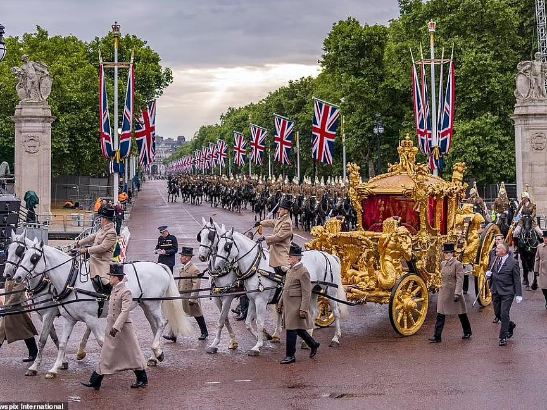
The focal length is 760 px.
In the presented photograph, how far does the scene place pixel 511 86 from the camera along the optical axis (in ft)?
133

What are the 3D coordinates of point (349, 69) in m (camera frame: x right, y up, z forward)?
(4.71, 8.34, 46.94)

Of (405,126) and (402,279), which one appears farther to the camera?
(405,126)

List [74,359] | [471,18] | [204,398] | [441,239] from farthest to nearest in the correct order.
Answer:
[471,18], [441,239], [74,359], [204,398]

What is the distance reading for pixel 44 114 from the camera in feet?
108

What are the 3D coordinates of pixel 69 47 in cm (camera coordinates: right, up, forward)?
(-1458, 1128, 5419)

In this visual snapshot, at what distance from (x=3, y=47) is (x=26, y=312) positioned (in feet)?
24.9

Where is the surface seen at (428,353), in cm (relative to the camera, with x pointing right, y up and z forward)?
(229, -219, 1124)

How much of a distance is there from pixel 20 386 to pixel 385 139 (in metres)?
38.3

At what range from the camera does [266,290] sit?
38.6ft

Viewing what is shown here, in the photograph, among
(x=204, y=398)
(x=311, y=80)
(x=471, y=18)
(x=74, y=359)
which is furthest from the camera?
(x=311, y=80)

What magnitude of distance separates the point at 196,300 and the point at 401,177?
4.75 meters

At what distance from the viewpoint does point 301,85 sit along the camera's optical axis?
7683 cm

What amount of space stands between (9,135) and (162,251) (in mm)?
34162

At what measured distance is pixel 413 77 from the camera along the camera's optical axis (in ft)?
97.6

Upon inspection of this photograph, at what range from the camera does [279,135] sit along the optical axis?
151ft

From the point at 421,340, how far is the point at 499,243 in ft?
6.53

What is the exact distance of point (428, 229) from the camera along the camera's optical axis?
1423 centimetres

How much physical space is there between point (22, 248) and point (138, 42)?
52196 millimetres

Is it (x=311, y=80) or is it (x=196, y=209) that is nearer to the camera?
(x=196, y=209)

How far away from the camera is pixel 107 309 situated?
10.7 metres

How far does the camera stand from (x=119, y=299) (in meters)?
9.29

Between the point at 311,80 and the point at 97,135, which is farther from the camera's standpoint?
the point at 311,80
